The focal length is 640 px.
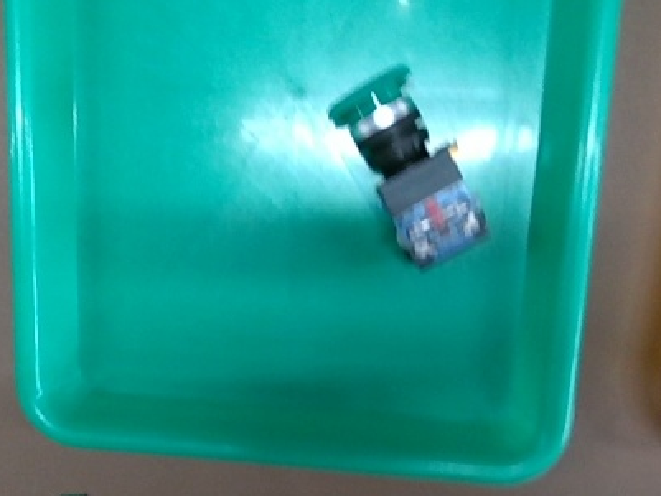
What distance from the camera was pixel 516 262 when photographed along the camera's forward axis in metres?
0.290

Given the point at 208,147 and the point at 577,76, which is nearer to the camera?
the point at 577,76

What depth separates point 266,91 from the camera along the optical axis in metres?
0.291

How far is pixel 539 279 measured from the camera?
0.283 metres

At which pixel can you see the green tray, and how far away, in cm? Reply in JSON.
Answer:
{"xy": [45, 224], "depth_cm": 28.8}

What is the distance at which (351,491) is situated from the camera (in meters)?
0.308

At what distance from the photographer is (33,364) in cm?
28.8

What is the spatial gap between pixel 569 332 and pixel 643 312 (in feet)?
0.143

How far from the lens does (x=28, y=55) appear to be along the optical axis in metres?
0.276

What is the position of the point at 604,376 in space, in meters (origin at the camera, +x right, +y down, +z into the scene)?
(0.125, 0.059, 0.293)

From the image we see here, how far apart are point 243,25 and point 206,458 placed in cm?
19.7

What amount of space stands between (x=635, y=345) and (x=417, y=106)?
0.478ft

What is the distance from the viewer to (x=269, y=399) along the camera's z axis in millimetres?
304

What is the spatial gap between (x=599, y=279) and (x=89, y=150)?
0.241 m

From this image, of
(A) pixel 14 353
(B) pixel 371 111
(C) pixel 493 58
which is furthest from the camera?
(A) pixel 14 353

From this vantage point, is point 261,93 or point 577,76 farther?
point 261,93

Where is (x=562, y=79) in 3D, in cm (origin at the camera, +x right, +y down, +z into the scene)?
(9.6, -6.9, 27.4)

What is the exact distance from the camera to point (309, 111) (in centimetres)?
29.0
